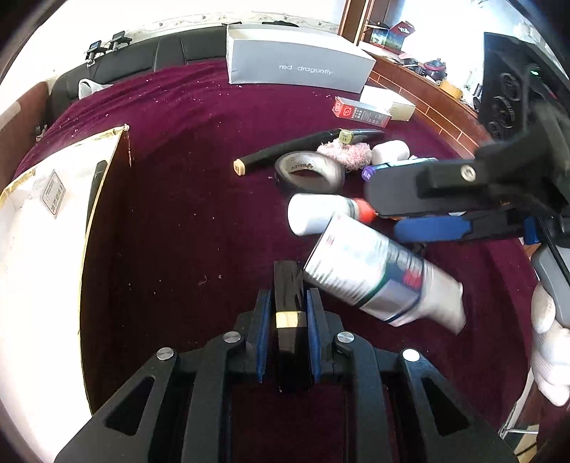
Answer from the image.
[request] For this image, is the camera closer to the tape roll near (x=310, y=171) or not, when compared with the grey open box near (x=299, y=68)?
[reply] Yes.
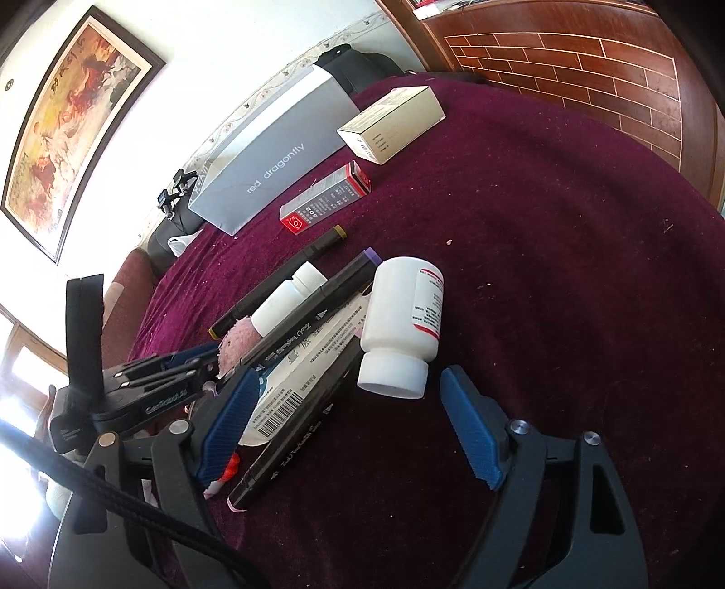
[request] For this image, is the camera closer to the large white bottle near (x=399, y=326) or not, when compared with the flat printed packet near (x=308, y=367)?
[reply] Yes.
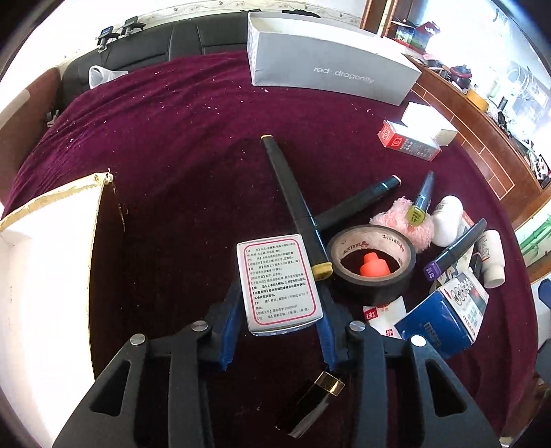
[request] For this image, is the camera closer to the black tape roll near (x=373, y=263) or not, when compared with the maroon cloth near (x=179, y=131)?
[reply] Yes.
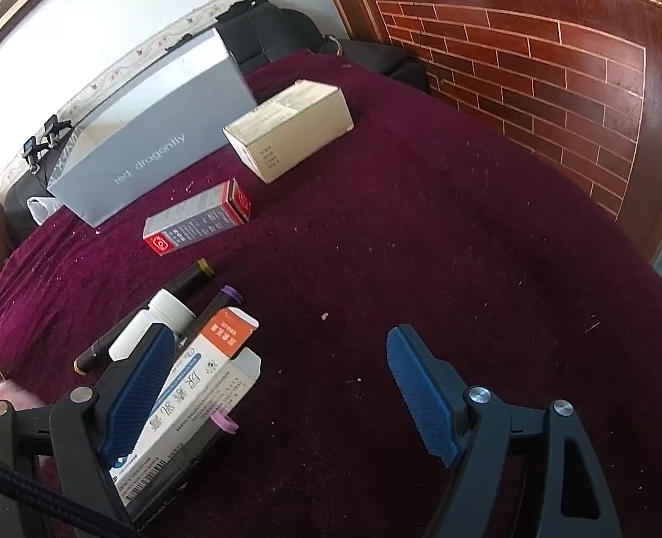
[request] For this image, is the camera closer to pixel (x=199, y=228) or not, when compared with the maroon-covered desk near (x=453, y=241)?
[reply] No.
